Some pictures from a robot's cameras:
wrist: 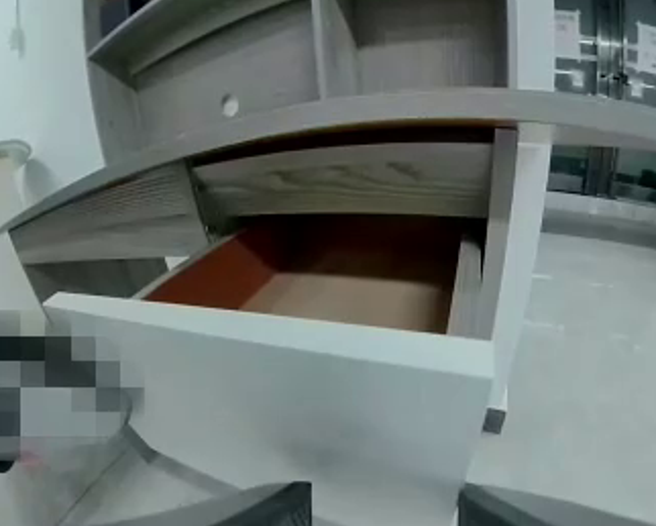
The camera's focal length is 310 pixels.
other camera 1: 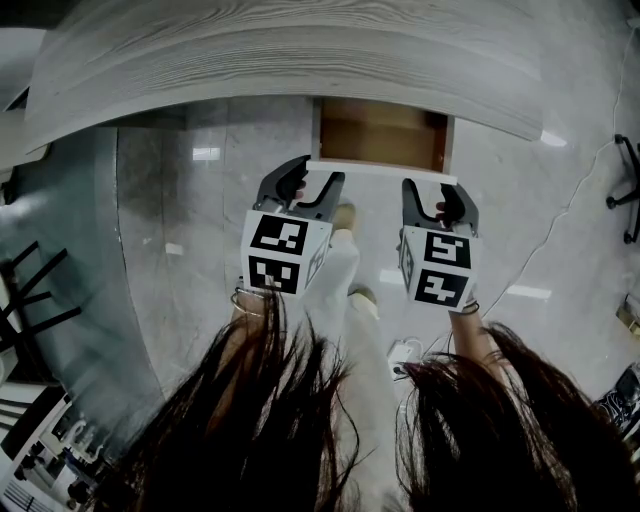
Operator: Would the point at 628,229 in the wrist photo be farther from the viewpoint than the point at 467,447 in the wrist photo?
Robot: Yes.
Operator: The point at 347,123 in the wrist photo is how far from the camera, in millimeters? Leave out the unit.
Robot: 123
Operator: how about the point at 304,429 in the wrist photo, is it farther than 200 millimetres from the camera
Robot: No.
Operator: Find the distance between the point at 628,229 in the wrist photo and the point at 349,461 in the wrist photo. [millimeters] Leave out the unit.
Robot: 3362
